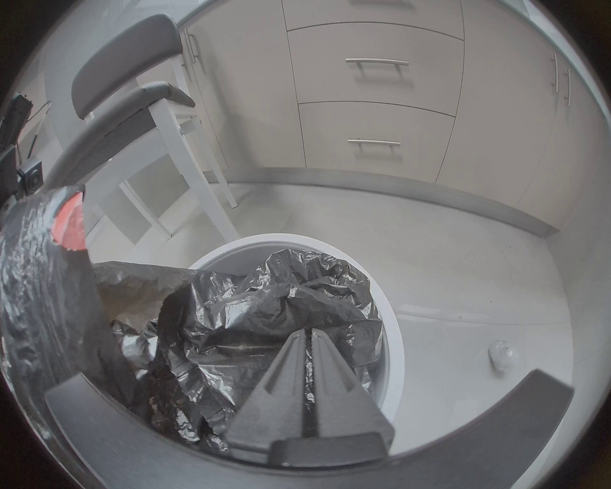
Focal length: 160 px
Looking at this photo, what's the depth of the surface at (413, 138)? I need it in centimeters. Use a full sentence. As far as I can tell, the surface at (413, 138) is 36.9 cm from the camera.
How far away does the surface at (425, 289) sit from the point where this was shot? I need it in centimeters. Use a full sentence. From the lens, the surface at (425, 289) is about 35.2 cm away.
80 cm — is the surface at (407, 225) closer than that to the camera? yes
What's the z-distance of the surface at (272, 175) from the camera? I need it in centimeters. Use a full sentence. The z-distance from the camera to the surface at (272, 175) is 71.5 cm.
